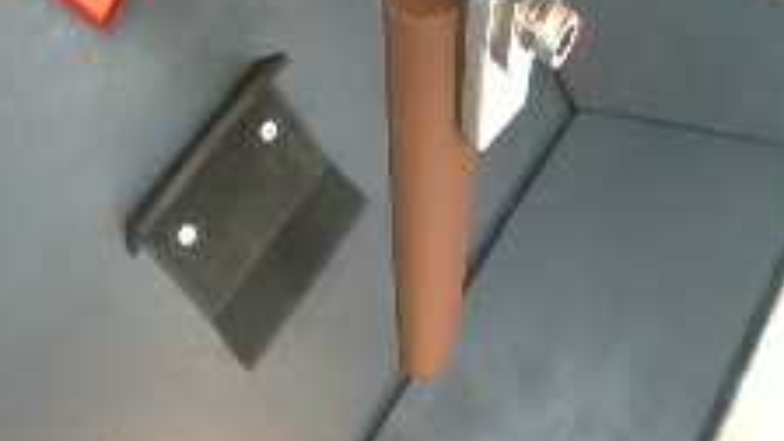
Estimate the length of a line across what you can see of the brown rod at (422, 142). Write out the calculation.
True span ≈ 2.4 cm
Edge pixels: (391, 140), (475, 147)
Span in pixels = sqrt((475 - 391)^2 + (147 - 140)^2) = 84 px
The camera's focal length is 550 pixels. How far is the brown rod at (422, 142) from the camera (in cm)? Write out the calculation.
Depth = focal length * true span / span in pixels = 550 * 2.4 / 84 = 15.7 cm
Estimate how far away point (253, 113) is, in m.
0.383
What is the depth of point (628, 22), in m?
0.481
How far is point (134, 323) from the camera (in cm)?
36.0
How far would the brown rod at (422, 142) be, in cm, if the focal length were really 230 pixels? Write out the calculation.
Depth = focal length * true span / span in pixels = 230 * 2.4 / 84 = 6.6 cm
